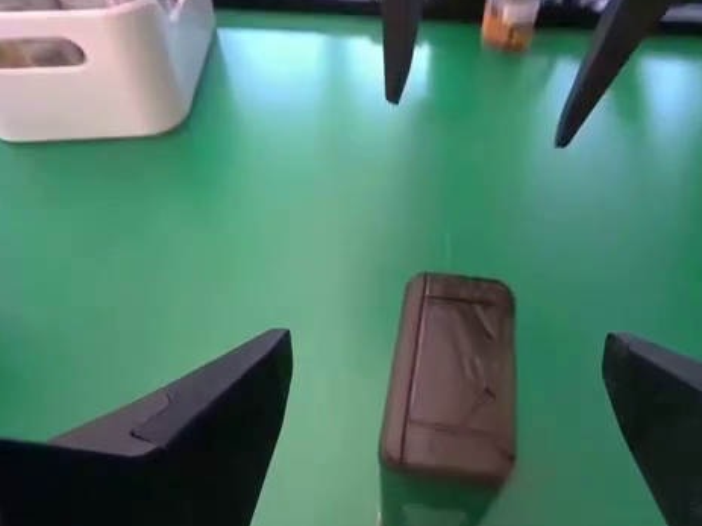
[request] camera to point [648, 194] distance pls
[cm]
[reply] I'd estimate 27.2 centimeters.
[request] What's the camera's distance to point [169, 305]? [cm]
[reply] Maybe 23.8 centimeters.
[request] Please tell me whether the tin @ [451, 376] or point [360, 287] is farther from the camera.
[reply] Point [360, 287] is farther.
[request] In terms of depth, which comes first from the camera: point [270, 402] or point [602, 499]?
[reply] Looks like point [270, 402].
[request] Let me know the depth of point [670, 146]. [cm]
[reply] Somewhere near 29.9 centimeters.
[request] Point [258, 356] — depth? [cm]
[reply] I'd estimate 9.0 centimeters.
[request] Measure how far point [360, 287] and the tin @ [451, 376] are from each other. [cm]
[reply] It comes to 12.5 centimeters.
[request] Please give distance of point [670, 146] from point [648, 194]. [cm]
[reply] Best guess: 5.5 centimeters.
